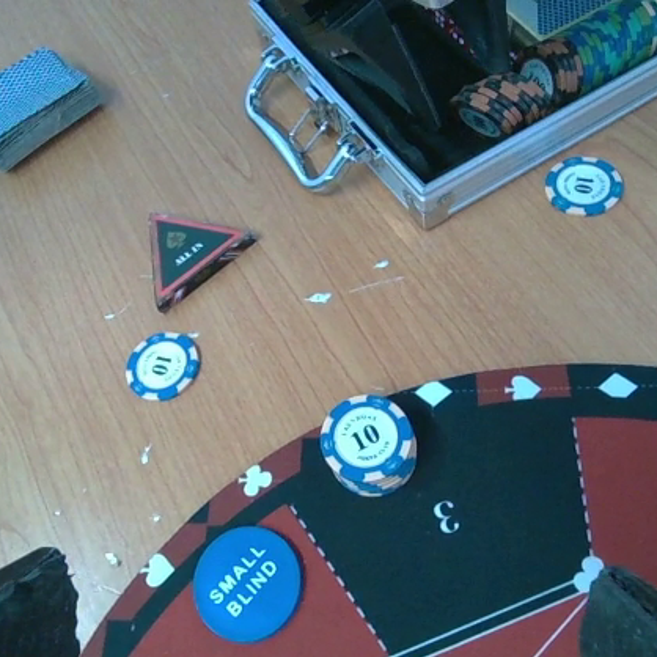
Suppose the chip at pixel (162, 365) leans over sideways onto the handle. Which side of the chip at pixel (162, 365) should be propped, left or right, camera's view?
right
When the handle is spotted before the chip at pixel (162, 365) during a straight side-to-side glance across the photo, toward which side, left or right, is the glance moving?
left
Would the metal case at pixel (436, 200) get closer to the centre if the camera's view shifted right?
yes
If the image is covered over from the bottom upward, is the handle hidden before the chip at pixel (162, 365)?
no
